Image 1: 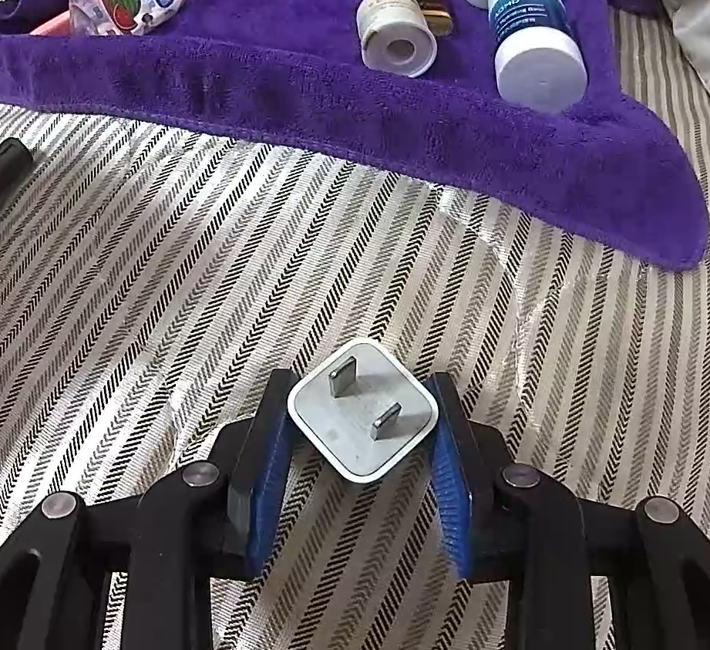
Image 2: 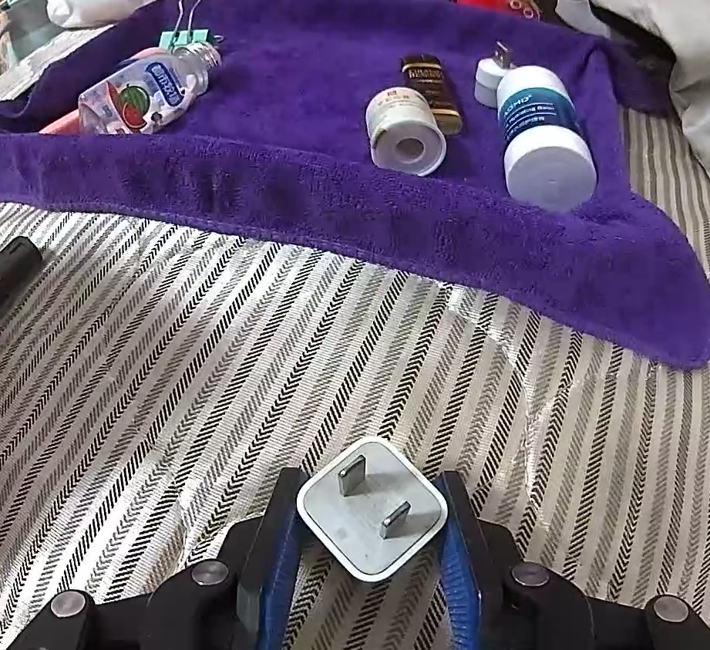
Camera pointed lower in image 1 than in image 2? Yes
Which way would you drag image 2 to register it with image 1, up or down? Up
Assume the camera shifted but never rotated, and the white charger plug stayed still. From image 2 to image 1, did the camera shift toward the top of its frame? No
